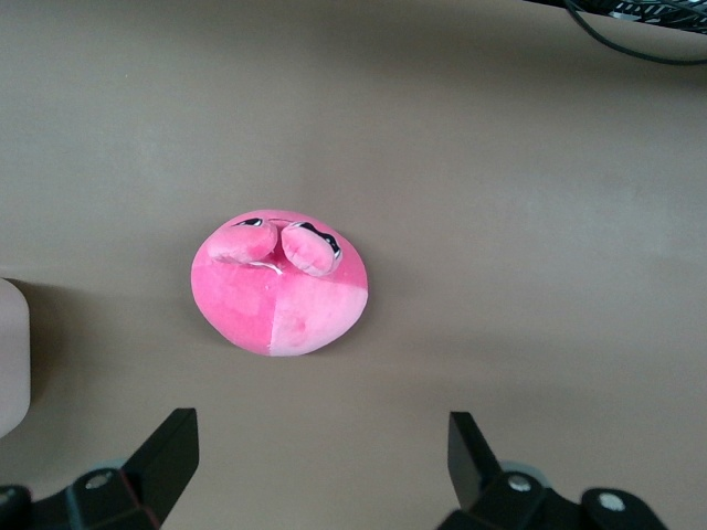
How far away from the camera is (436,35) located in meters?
0.524

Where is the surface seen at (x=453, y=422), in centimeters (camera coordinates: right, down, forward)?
(3.2, 5.1, 13.9)

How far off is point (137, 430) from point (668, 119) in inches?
31.24

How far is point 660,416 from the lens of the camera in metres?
0.579

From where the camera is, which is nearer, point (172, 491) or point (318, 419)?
point (172, 491)

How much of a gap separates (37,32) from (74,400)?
1.466ft

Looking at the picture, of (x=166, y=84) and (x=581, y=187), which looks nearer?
(x=166, y=84)

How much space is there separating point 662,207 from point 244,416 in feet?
2.002

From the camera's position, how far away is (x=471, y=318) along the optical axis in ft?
1.820

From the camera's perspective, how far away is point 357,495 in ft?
1.856

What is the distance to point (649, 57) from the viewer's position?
539 millimetres

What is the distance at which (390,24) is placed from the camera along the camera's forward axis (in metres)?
0.520

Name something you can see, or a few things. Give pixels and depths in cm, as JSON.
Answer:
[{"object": "toy", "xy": [282, 296], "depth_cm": 39.8}, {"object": "box", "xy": [9, 353], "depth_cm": 47.1}]

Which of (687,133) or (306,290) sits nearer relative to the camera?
(306,290)

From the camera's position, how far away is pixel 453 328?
1.820 feet

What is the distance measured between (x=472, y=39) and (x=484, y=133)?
0.380ft

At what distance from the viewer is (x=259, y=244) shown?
0.357 m

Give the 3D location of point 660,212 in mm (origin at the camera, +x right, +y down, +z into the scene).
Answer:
(400, -71, 557)
